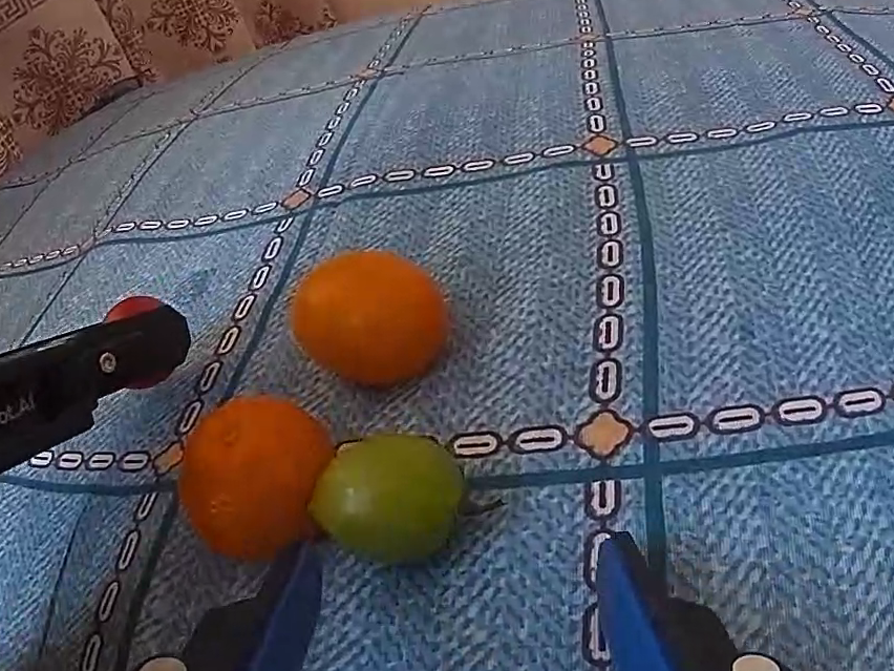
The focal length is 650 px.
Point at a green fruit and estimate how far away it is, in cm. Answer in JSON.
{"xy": [389, 496], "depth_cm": 12.9}
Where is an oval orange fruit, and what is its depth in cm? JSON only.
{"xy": [369, 317], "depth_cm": 16.0}
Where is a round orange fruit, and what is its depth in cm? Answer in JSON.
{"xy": [253, 476], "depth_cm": 13.4}
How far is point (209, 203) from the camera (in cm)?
28.2
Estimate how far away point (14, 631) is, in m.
0.152
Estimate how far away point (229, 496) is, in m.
0.134
